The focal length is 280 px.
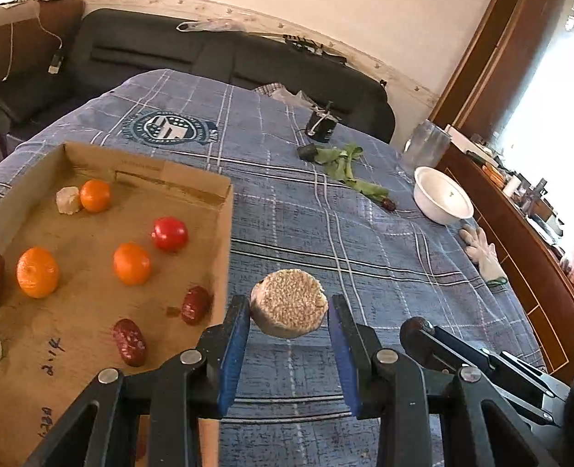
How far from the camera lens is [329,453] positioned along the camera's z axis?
6.07 inches

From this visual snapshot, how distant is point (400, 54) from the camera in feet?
4.280

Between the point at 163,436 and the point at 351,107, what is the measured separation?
1.484m

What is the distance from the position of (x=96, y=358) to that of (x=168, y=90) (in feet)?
1.710

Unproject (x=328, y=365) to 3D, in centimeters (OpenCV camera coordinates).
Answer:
(3.3, 10.8, 21.1)

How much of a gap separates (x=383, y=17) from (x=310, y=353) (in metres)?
1.699

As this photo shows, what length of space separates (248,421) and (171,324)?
0.087 m

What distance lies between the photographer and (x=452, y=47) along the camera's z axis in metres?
1.236

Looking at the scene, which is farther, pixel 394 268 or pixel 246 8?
pixel 246 8

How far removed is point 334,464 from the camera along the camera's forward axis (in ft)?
0.484

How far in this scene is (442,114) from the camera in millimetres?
1252

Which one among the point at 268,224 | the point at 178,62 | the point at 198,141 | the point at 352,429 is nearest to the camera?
the point at 352,429

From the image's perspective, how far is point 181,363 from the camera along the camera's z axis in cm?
7.4

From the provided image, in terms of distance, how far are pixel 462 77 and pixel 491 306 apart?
4.390ft

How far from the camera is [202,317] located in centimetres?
18.8

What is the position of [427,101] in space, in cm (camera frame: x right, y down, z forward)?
(87.9, -82.5, 146.8)

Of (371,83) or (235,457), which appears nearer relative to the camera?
(235,457)

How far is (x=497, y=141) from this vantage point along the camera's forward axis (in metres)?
1.049

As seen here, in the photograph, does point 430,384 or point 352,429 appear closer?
point 430,384

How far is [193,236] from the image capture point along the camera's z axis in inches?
9.99

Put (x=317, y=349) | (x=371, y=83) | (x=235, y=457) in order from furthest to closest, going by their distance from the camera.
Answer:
(x=371, y=83) > (x=317, y=349) > (x=235, y=457)

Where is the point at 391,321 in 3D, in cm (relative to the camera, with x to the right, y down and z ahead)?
(11.0, 9.3, 27.3)

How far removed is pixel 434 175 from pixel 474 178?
545 millimetres
